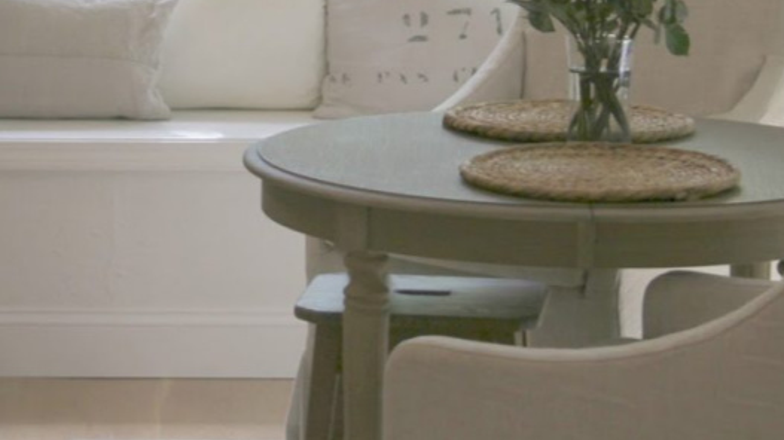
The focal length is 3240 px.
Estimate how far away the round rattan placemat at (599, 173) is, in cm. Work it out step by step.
Endpoints: (459, 173), (738, 173)
Physical span ≈ 37.0 cm
Apparent span = 738 - 459 = 279 px
Depth = focal length · physical span / apparent span = 3240 · 37.0 / 279 = 429.7 cm
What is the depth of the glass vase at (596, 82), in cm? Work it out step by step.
Endpoints: (599, 36), (599, 141)
Physical span ≈ 15.2 cm
Apparent span = 141 - 36 = 105 px
Depth = focal length · physical span / apparent span = 3240 · 15.2 / 105 = 469.0 cm
